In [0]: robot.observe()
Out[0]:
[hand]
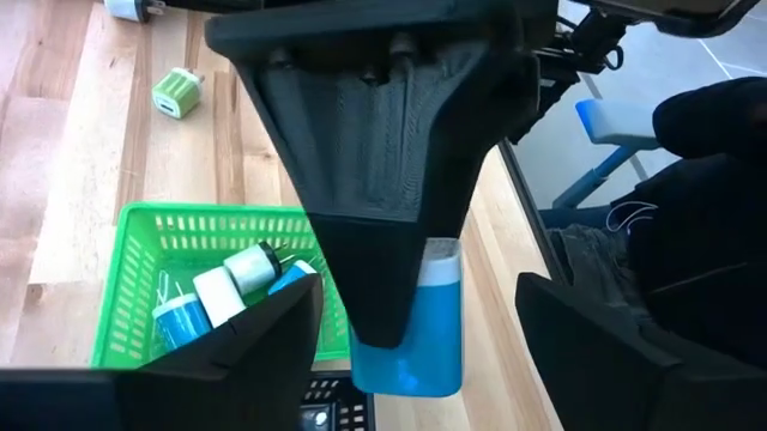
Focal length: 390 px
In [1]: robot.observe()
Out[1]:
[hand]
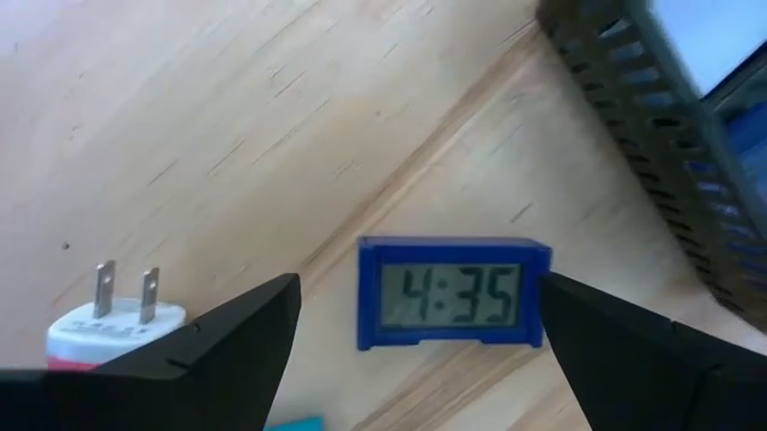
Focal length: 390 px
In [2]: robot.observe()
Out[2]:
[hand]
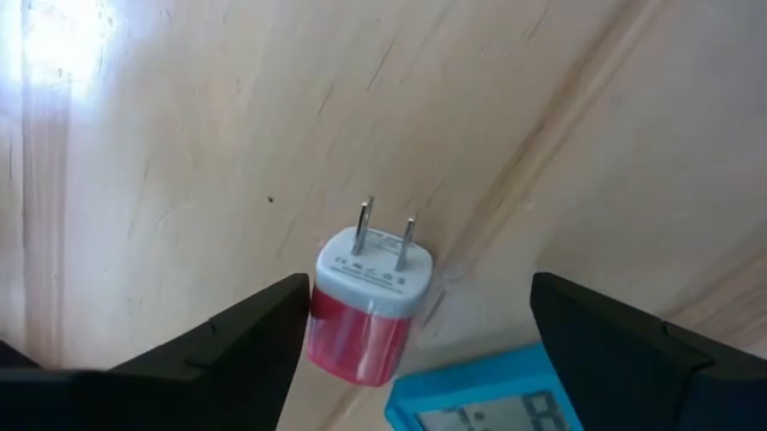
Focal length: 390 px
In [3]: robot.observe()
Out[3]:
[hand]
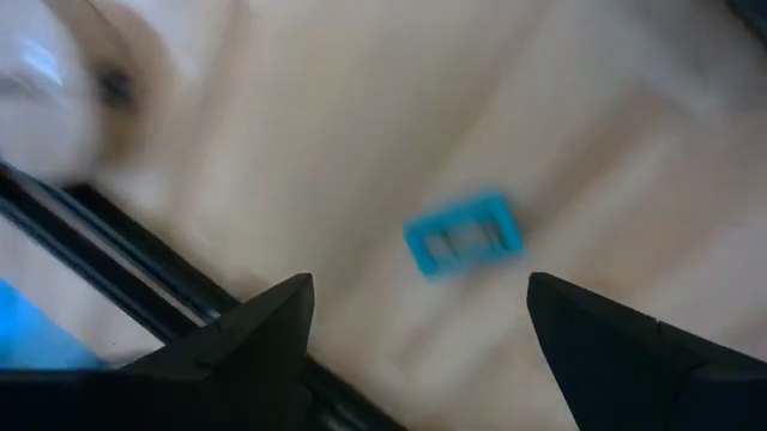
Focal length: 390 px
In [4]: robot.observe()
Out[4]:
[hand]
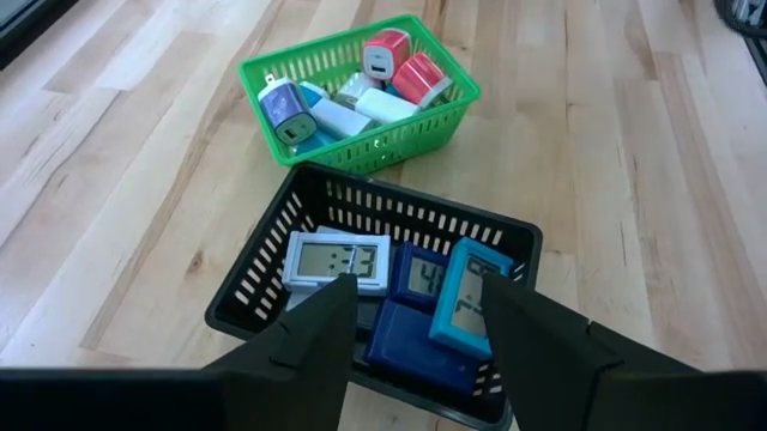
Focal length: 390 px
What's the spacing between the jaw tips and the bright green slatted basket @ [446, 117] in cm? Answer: approximately 20.1 centimeters
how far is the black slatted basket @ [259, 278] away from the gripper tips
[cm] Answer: approximately 14.2 centimeters
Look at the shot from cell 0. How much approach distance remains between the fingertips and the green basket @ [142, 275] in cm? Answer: approximately 14.4 centimeters
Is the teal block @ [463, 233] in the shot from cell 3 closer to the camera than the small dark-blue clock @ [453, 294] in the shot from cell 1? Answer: no
